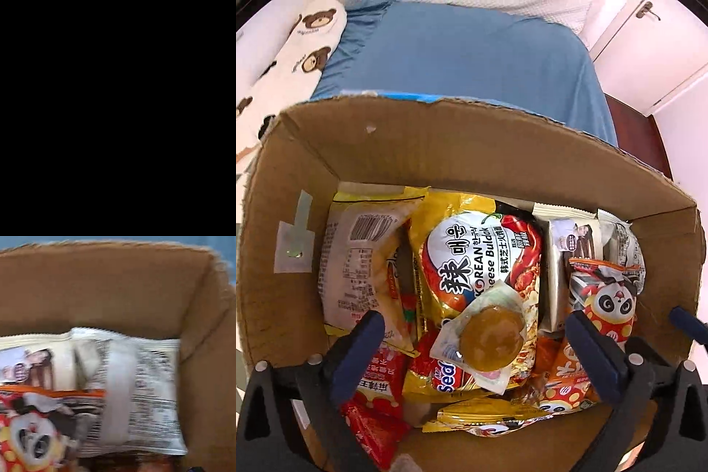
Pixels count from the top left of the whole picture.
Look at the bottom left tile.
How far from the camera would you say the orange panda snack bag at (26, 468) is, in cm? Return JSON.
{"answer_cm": 12.4}
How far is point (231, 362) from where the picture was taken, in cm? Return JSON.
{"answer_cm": 11.6}
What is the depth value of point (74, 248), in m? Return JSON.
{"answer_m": 0.118}
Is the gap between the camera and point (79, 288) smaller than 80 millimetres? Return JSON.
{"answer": false}
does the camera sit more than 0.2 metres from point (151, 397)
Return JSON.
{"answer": false}
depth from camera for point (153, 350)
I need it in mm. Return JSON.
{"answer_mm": 177}
